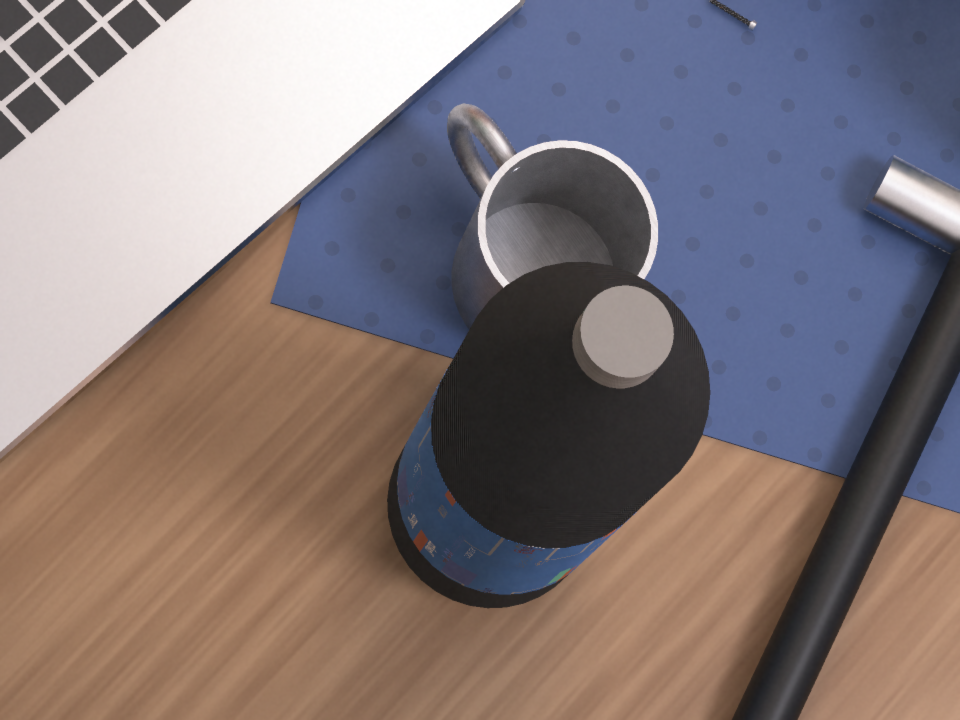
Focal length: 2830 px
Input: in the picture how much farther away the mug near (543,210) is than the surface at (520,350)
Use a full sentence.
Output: Relative to the surface at (520,350), the mug near (543,210) is further back by 0.28 meters.
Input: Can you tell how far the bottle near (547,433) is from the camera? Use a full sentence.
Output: The distance between the camera and the bottle near (547,433) comes out to 0.94 meters.
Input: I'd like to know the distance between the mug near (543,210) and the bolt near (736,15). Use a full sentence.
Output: The Euclidean distance from the mug near (543,210) to the bolt near (736,15) measures 0.13 meters.
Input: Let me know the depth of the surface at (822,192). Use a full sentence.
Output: Along the camera's viewing axis, the surface at (822,192) is 1.25 meters out.
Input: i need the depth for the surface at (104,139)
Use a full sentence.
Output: The depth of the surface at (104,139) is 1.19 meters.
